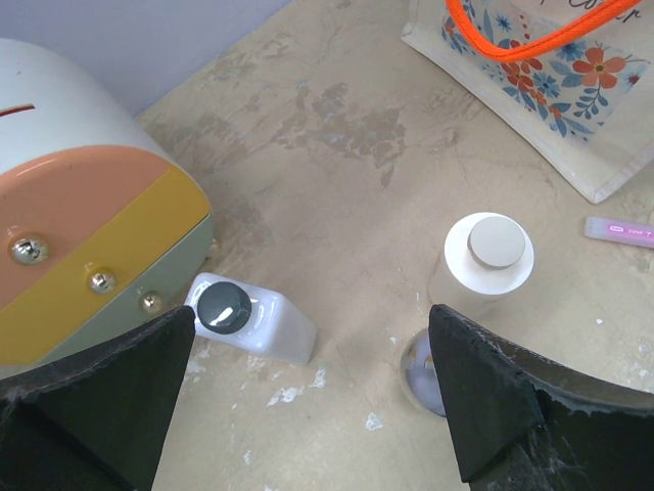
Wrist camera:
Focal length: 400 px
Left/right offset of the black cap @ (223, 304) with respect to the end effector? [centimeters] 6.5 cm to the left.
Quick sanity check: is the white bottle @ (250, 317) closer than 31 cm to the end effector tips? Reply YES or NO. YES.
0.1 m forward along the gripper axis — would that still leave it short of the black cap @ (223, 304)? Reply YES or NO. NO.
